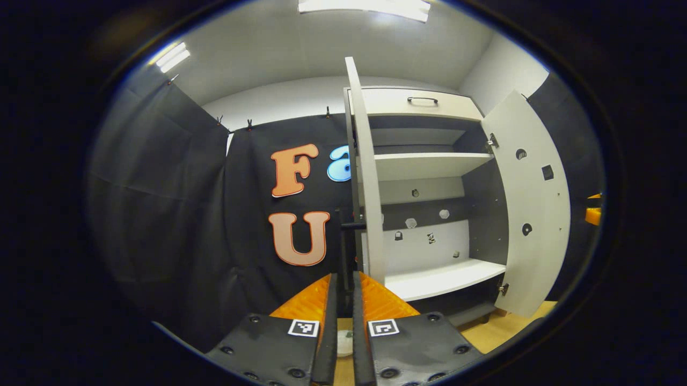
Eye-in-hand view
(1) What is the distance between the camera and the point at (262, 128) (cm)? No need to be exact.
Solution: Approximately 89 cm.
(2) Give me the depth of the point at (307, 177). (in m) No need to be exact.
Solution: Somewhere near 0.84 m.
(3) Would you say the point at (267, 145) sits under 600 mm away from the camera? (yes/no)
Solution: no
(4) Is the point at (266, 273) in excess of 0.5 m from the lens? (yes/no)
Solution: yes
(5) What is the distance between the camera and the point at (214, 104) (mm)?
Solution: 1592 mm or so.
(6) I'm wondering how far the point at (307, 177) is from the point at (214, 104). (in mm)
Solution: That's roughly 2278 mm.
